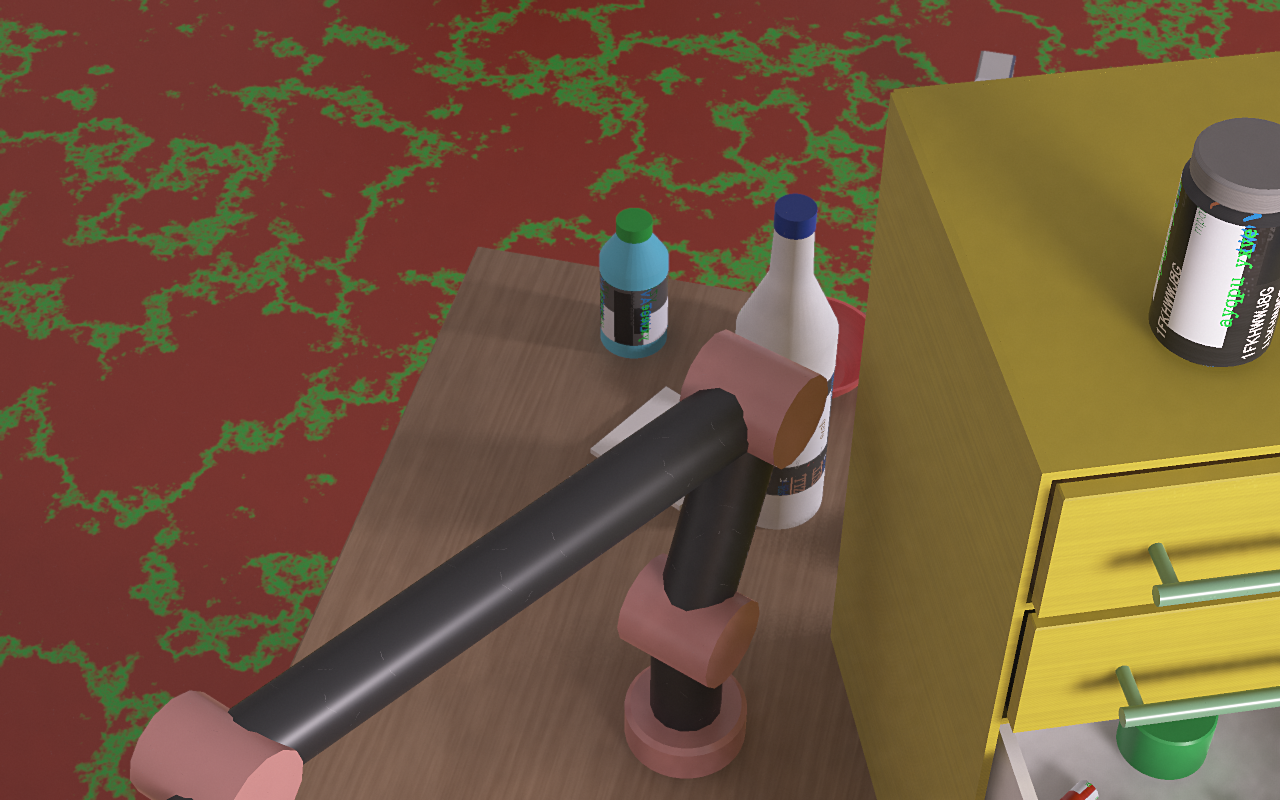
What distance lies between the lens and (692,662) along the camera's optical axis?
143.9 centimetres

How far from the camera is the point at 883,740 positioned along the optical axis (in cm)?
148.0

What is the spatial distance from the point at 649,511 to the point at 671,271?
1.779 meters

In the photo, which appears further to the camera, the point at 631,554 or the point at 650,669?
the point at 631,554

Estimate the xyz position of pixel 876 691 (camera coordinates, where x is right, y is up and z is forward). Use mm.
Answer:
(163, -201, 1484)

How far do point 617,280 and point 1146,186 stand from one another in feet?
2.123

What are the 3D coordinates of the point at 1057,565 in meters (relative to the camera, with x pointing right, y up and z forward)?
(0.210, -0.083, 1.084)

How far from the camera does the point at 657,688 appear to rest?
1503 millimetres

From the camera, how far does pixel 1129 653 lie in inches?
45.24

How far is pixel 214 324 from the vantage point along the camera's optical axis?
3.021 metres

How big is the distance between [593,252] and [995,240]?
198.3 centimetres

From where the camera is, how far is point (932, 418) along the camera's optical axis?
1.247 metres

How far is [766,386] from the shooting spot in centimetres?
136.3

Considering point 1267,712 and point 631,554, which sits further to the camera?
point 631,554

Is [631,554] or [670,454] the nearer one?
[670,454]

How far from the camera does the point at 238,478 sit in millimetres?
2817

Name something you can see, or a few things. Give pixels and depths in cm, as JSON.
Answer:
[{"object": "bottle", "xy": [633, 287], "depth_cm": 177.4}]

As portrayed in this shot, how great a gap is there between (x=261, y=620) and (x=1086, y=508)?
175.3cm
